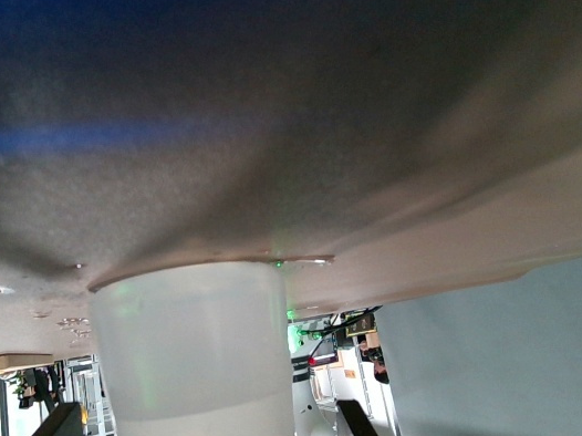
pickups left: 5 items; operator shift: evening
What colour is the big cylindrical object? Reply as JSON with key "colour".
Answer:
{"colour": "white"}
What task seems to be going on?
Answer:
The gripper seems to be reaching for or handling a cylindrical object on a flat surface.
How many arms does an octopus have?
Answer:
An octopus has eight arms.
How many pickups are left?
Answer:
5 items
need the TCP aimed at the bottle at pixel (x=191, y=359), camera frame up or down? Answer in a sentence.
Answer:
The gripper, to aim squarely at the bottle at pixel (x=191, y=359), must move in the image up.
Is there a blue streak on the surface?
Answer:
Yes, there is a blue streak on the surface.
